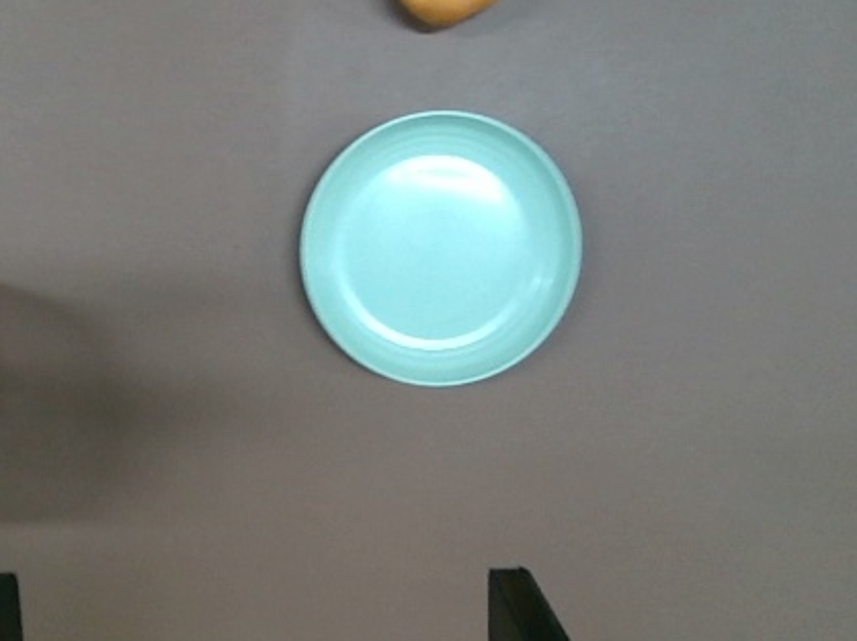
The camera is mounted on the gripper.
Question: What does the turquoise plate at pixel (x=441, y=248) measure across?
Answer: approx. 0.200 meters

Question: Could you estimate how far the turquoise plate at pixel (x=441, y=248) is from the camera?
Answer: approx. 0.583 meters

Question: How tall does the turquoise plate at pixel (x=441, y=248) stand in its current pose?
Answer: approx. 0.021 meters

